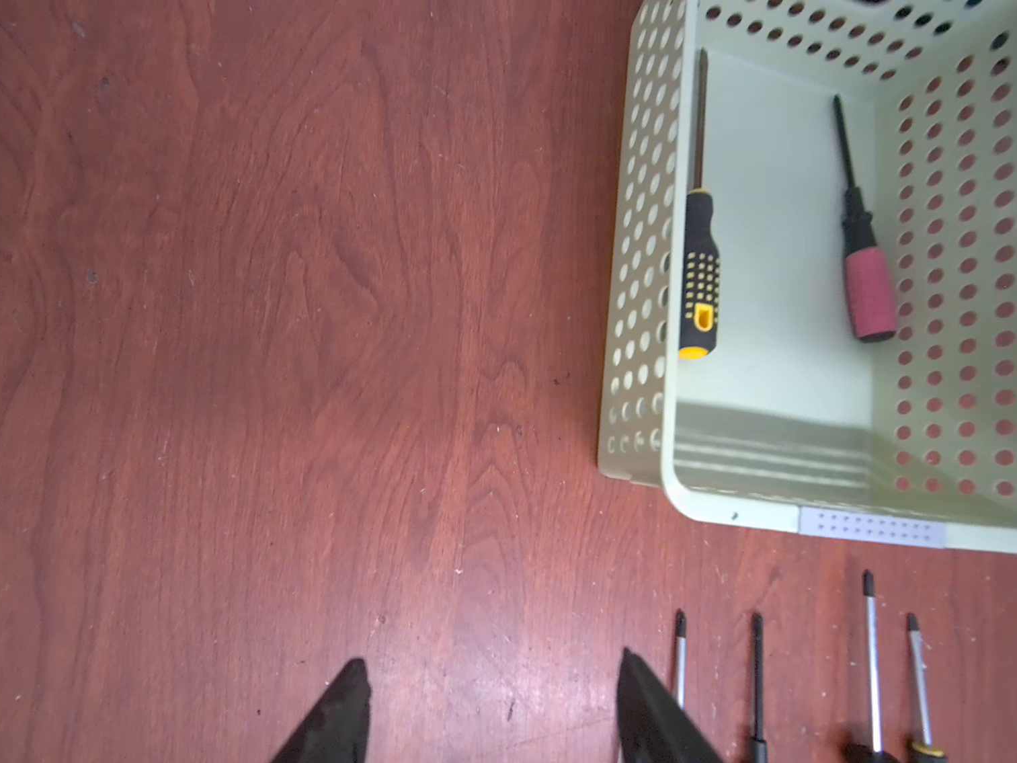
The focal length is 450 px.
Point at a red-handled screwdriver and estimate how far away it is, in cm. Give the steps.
Position in the image: (868, 284)
Edge pixels: (835, 120), (879, 340)
Apparent span = √((879 − 835)² + (340 − 120)²) = 224 px
Physical span ≈ 15.1 cm
Distance from the camera = focal length × physical span / apparent span = 450 × 15.1 / 224 = 30.3 cm
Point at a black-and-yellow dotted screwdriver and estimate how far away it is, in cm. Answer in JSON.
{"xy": [698, 340], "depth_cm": 25.1}
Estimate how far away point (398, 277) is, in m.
0.249
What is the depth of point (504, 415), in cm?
25.4
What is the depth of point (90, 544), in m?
0.209
